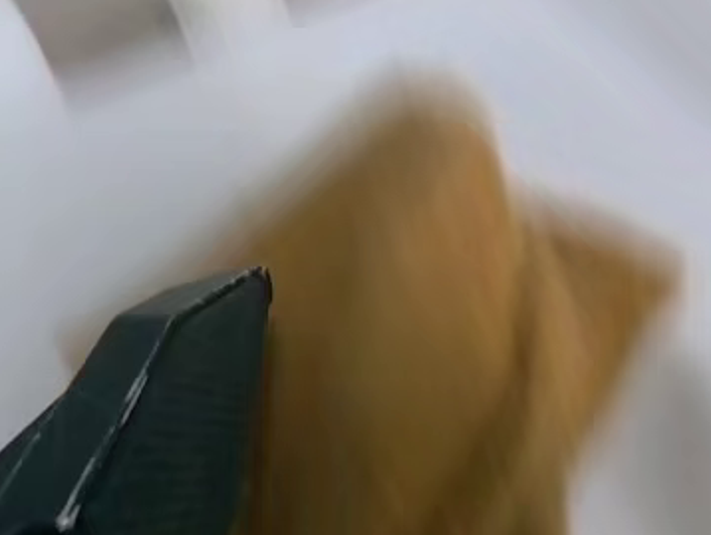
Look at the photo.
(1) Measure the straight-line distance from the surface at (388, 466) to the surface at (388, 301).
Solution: About 1.9 cm, straight-line.
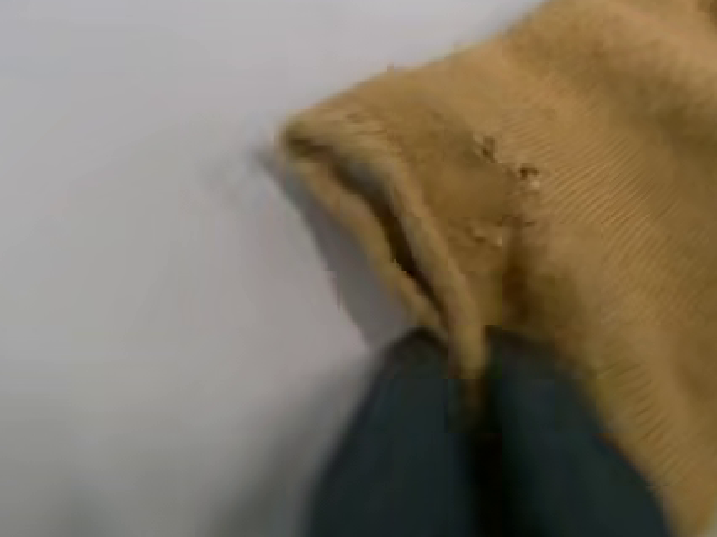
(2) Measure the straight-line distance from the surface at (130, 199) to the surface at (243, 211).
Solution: About 1.9 cm, straight-line.
